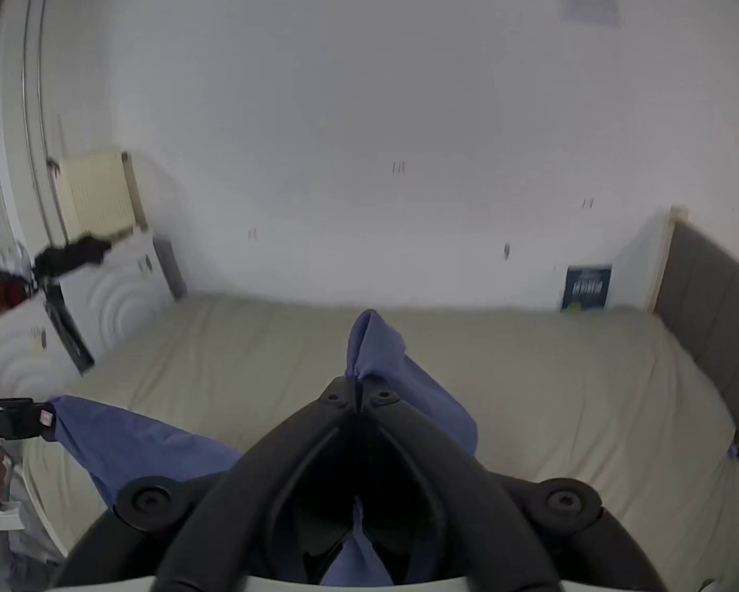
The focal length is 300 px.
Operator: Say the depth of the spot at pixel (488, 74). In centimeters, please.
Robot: 66.1 centimeters
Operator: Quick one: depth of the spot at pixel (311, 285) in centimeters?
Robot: 115.2 centimeters
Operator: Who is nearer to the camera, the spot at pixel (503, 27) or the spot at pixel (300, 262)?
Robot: The spot at pixel (503, 27)
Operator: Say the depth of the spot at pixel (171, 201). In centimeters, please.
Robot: 113.9 centimeters
